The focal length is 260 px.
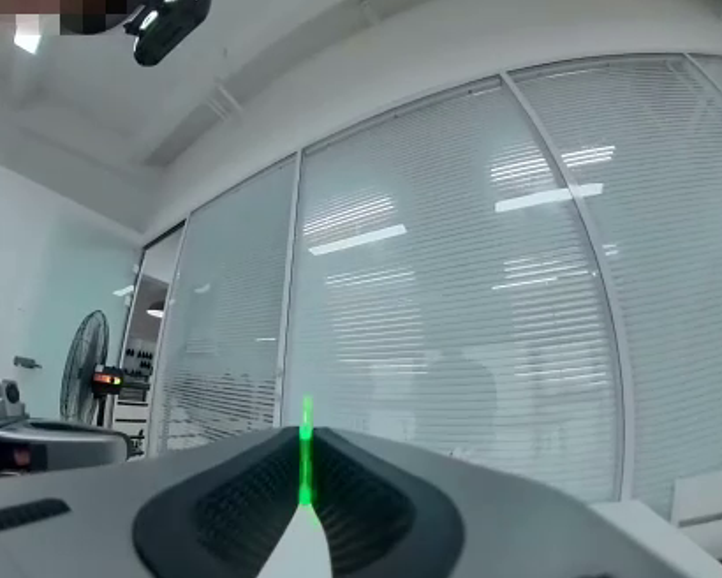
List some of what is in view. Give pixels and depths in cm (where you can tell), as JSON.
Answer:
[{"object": "star stick", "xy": [305, 452]}, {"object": "fan", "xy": [87, 356], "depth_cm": 82.3}]

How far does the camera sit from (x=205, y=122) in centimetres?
206.8

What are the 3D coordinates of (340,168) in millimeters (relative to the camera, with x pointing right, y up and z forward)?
(-80, 564, 1193)

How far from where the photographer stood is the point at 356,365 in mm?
864

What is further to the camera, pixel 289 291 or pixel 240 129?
pixel 240 129

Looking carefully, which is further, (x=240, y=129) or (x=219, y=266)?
(x=240, y=129)

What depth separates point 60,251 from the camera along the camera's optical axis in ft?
4.332

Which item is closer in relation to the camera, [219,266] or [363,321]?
[363,321]

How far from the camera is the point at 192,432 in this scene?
1.009m

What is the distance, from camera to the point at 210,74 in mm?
1596

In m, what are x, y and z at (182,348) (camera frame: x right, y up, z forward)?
(-0.968, -0.324, 1.220)

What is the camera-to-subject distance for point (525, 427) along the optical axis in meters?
0.628

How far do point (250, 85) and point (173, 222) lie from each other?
1373mm

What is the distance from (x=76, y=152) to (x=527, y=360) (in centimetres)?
356.8

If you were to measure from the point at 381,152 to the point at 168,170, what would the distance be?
2.565m

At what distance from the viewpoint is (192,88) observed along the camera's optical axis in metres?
1.658

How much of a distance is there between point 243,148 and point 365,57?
1019 mm

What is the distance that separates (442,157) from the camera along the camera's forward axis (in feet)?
3.284
